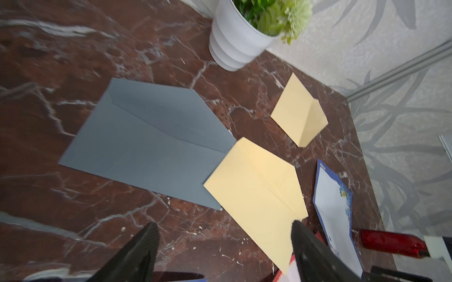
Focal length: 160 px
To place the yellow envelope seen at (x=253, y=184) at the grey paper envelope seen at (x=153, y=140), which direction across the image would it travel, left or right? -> left
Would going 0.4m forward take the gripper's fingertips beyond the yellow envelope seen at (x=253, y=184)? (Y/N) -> Y
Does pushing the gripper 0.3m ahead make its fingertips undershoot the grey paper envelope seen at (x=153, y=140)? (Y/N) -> N
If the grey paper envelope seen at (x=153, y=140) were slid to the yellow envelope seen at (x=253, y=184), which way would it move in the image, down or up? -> down
